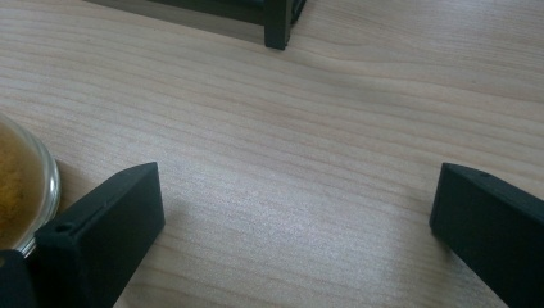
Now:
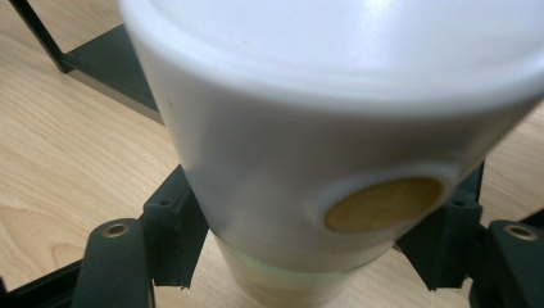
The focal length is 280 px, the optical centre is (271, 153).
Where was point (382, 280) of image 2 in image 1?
[230, 98]
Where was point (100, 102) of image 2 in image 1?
out of view
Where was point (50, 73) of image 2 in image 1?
out of view
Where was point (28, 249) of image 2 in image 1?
out of view
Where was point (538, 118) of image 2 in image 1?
out of view
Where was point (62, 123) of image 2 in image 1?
out of view
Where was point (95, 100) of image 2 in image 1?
out of view
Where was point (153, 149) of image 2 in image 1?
out of view
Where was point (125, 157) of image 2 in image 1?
out of view
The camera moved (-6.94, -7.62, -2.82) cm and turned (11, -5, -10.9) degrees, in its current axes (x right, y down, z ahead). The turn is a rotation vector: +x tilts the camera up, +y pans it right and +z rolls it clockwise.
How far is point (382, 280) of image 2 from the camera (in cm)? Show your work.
Match in image 1: (230, 98)
Lens distortion: small
Without the rotation = (230, 98) rotated by (-11, 5, 10.9) degrees = (261, 148)
Parallax in y = 148 − 280 = -132 px
Pixels from centre = 148 − 153 = -5 px
Depth = (focal length × move down − pixels from centre × move ahead) / parallax = (280 × (-7.62) − (-5) × (-2.82)) / (-132) = (-2133.6 − 14.1) / (-132) = -2147.7 / (-132) = 16.3 cm
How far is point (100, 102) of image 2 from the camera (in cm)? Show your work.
Match in image 1: out of view, so can't triangulate
Estimated depth ≈ 24.1 cm
